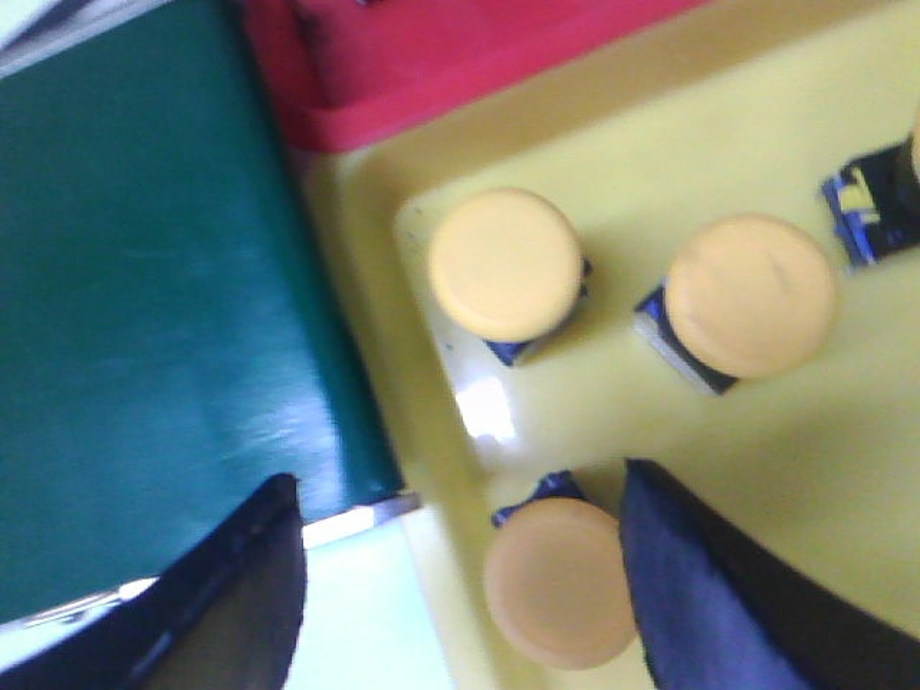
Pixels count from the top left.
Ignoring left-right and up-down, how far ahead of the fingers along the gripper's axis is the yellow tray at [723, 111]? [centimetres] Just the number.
16
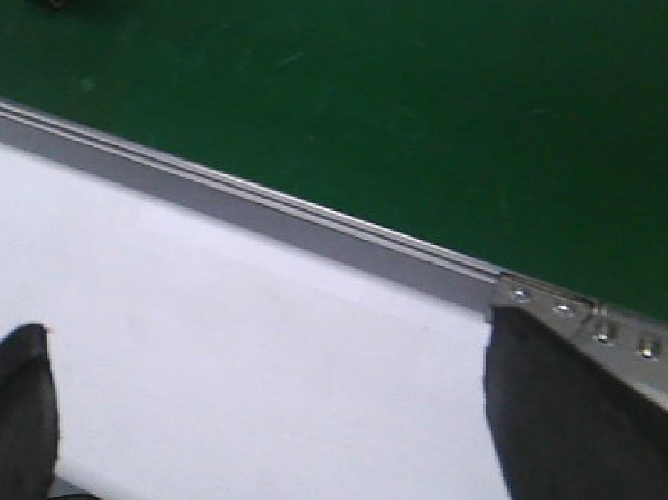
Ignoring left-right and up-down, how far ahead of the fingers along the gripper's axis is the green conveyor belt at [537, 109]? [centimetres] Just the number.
19
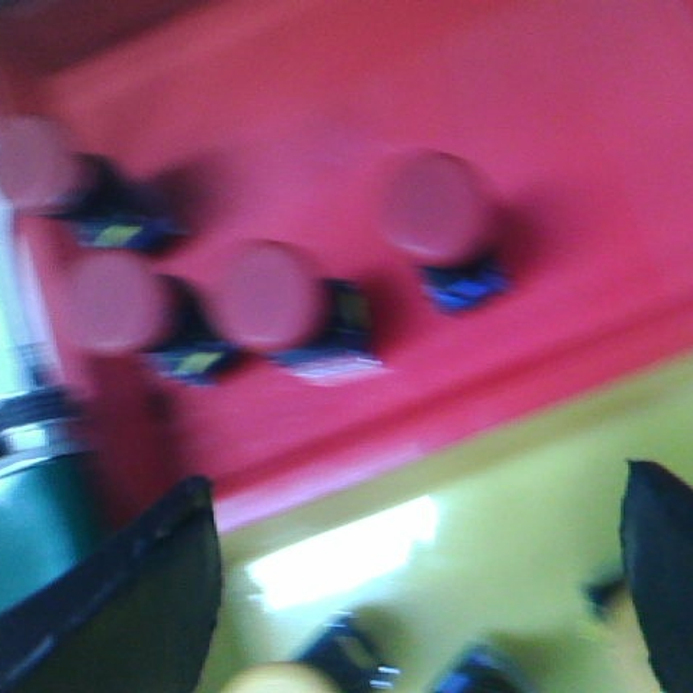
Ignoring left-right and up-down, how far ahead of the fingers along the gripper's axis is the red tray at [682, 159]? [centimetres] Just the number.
21
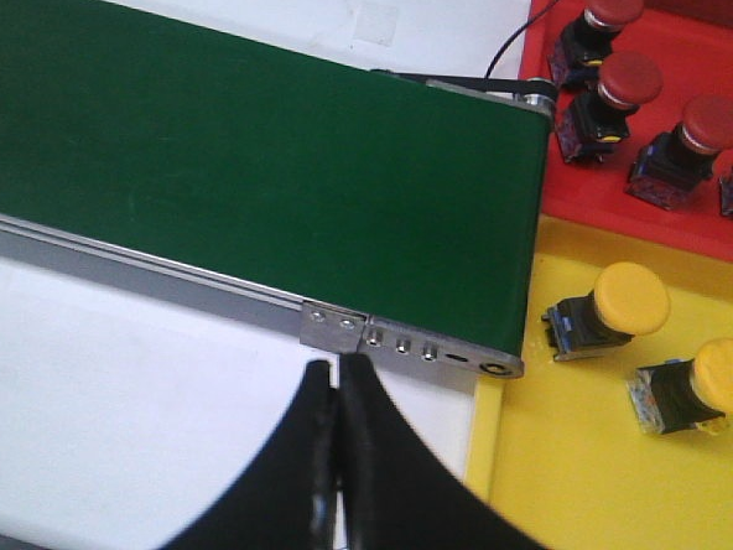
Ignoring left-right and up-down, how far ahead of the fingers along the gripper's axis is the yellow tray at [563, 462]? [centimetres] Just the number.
18
